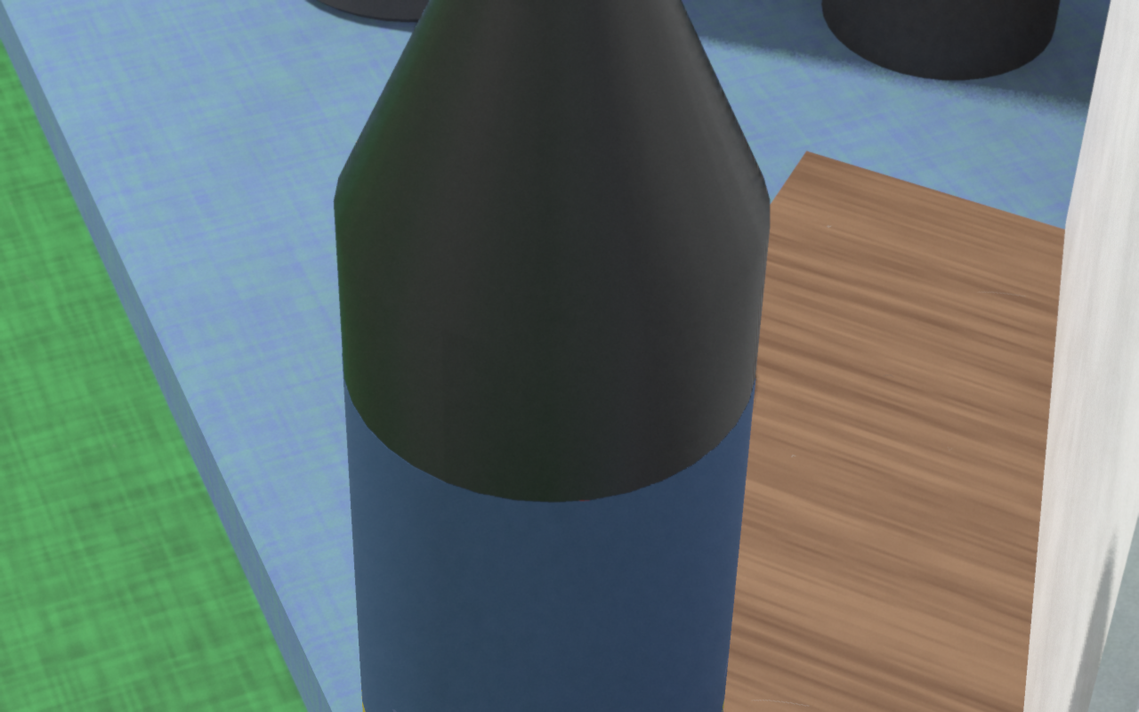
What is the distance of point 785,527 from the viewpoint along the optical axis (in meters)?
0.627

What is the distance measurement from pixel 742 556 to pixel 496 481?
207 mm

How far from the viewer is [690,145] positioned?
0.399m

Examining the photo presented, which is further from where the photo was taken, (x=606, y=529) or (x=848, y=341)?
(x=848, y=341)

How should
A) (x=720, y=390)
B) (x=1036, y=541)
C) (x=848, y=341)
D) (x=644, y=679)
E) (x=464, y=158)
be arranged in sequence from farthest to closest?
(x=848, y=341) → (x=1036, y=541) → (x=644, y=679) → (x=720, y=390) → (x=464, y=158)

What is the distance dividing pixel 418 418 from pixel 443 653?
5.9 centimetres

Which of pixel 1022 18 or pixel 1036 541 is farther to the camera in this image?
pixel 1022 18

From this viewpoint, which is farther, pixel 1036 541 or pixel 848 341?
pixel 848 341

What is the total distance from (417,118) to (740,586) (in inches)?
9.58

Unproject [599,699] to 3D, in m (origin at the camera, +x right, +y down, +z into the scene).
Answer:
(0.006, 0.064, 0.462)

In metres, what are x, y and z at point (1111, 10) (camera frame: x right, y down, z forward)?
(0.145, -0.092, 0.656)

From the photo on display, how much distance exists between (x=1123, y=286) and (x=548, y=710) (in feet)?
0.464

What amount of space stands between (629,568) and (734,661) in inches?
6.34

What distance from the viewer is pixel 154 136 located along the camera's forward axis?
0.743 meters

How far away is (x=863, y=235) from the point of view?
0.713 metres

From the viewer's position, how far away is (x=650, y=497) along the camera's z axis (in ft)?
1.408

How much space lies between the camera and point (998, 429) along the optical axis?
655 millimetres

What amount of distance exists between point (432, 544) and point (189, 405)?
23.6 centimetres

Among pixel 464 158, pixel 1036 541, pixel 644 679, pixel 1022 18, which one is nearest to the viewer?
pixel 464 158

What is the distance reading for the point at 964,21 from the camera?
757 millimetres

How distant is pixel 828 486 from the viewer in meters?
0.638

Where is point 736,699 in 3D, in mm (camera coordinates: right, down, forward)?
(40, 82, 585)

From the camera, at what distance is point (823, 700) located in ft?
1.920
